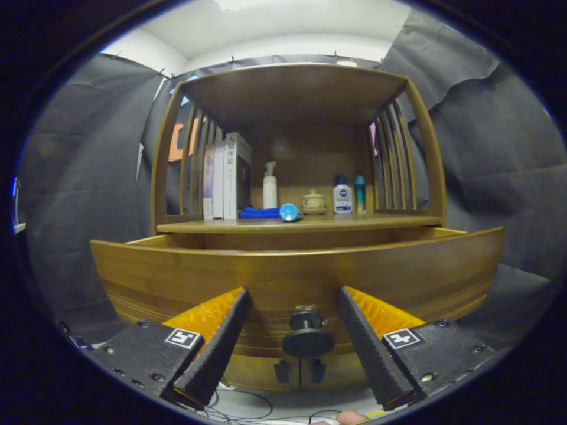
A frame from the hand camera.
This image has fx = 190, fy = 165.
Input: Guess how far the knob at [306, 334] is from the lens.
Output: 3.7in
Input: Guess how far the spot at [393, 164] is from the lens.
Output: 17.3in
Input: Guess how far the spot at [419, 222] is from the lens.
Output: 10.0in
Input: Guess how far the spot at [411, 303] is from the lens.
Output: 5.4in
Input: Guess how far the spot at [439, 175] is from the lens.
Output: 9.9in
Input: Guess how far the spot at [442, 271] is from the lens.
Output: 5.3in
